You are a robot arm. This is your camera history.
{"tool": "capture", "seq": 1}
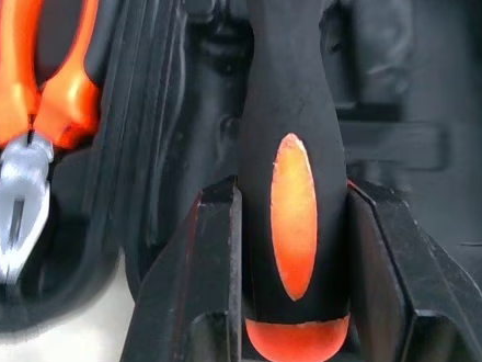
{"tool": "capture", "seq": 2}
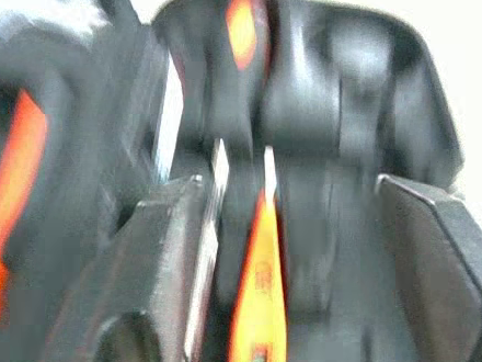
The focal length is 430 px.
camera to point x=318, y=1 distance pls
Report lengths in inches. 8.1 inches
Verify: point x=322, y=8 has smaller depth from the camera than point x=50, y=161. no
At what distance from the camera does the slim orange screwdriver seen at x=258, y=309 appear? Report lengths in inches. 5.5 inches
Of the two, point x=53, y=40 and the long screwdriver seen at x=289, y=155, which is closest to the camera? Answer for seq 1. the long screwdriver seen at x=289, y=155
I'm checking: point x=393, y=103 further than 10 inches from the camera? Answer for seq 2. no
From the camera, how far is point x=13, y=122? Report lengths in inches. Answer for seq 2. 6.6 inches
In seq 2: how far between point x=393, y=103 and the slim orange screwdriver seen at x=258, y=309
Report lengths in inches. 4.2 inches
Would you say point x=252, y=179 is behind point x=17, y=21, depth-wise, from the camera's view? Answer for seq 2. no
